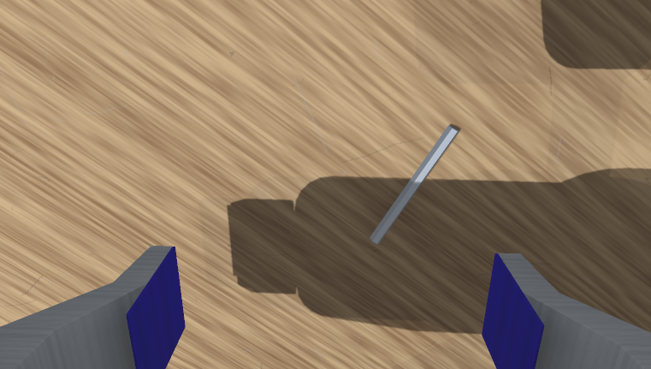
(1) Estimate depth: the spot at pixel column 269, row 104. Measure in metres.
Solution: roughly 0.118 metres
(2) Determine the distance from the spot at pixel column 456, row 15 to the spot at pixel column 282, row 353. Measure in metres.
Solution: roughly 0.112 metres
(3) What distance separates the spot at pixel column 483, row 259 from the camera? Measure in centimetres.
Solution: roughly 13.2 centimetres
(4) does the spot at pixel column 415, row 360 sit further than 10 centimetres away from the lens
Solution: yes
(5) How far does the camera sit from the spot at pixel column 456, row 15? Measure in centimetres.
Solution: roughly 10.7 centimetres
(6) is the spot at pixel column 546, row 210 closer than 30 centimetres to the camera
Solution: yes
